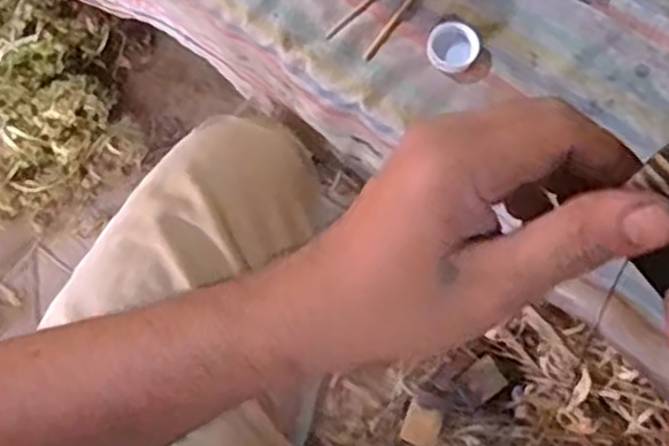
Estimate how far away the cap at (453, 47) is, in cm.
48.9
